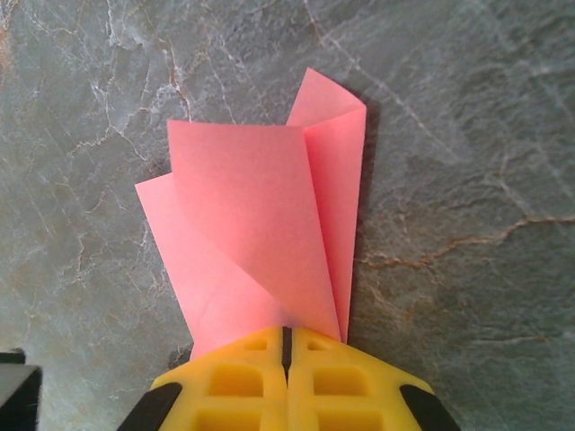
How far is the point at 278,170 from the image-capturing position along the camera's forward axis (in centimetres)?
7.6

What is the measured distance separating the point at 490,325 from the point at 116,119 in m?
0.107

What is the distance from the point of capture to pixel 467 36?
0.053 meters

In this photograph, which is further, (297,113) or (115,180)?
(115,180)

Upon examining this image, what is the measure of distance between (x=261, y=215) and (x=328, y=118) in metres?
0.027

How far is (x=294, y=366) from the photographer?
69 mm

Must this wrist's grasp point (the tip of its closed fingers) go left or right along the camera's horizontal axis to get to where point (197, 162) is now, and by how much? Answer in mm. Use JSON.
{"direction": "left", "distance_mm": 24}

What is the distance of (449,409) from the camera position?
0.248ft

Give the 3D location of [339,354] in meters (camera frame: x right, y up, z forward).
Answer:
(0.010, -0.030, 0.075)

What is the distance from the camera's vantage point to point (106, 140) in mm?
108

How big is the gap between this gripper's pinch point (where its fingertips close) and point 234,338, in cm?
2.0

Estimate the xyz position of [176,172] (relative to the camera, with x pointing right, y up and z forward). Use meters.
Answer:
(-0.031, 0.011, 0.095)

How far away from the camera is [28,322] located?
0.676 feet

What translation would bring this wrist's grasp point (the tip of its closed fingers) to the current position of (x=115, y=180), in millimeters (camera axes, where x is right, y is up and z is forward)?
(-57, 45, 19)

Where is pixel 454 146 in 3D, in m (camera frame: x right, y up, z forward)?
(0.027, 0.011, 0.059)

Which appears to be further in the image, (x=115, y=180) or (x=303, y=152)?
(x=115, y=180)

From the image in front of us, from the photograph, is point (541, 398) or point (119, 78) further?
point (119, 78)

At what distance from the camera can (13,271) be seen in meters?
0.190

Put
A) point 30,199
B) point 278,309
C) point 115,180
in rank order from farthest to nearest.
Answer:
point 30,199 → point 115,180 → point 278,309

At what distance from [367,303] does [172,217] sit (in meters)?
0.059

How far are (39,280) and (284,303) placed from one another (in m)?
0.151

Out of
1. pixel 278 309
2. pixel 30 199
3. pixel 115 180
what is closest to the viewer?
pixel 278 309

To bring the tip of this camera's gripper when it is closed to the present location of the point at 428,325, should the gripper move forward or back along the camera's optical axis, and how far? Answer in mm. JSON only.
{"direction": "back", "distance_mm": 21}

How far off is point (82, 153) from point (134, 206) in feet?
0.090

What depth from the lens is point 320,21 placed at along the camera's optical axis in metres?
0.063

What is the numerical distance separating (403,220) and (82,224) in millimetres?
120

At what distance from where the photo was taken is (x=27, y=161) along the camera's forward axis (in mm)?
140
